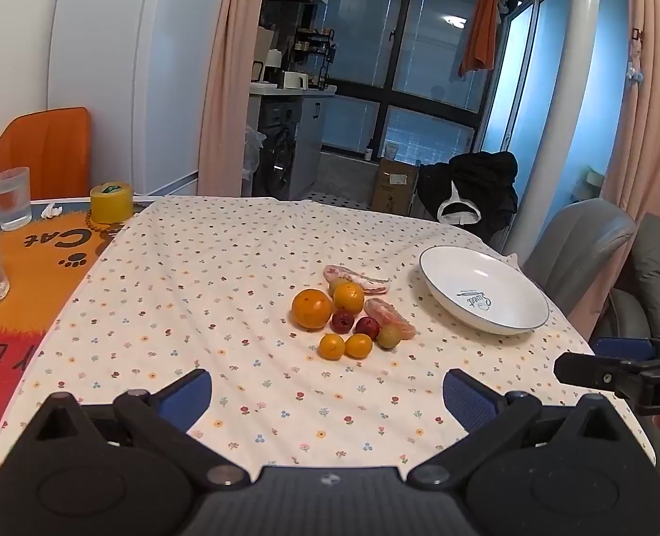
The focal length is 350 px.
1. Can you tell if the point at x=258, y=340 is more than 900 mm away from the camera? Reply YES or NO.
NO
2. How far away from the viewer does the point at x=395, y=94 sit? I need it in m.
~2.629 m
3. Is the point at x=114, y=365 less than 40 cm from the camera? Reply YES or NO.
YES
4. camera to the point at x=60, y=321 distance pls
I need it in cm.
~29.3 cm
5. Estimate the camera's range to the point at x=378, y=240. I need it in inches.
~24.0 in
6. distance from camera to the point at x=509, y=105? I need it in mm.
~1851 mm
